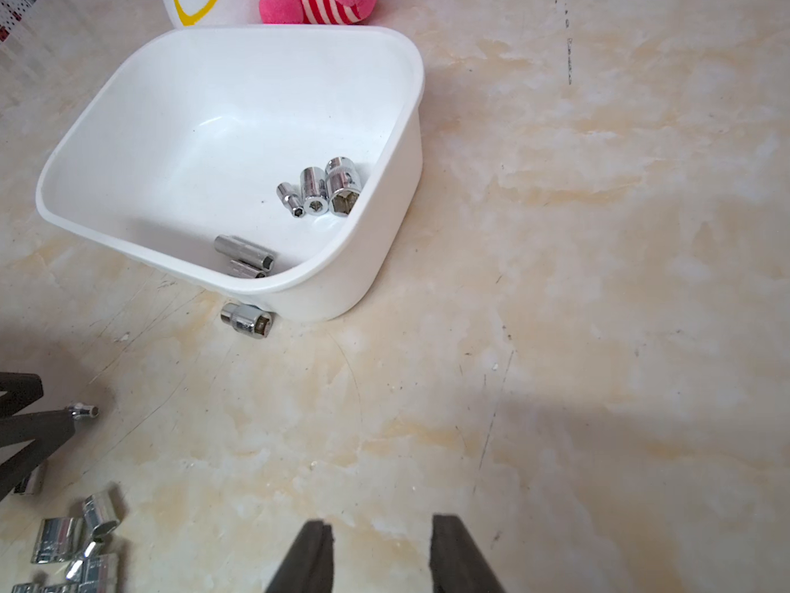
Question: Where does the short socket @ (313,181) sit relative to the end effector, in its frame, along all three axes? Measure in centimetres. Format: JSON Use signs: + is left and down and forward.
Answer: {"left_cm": 4.3, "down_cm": -5.6, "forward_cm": 21.1}

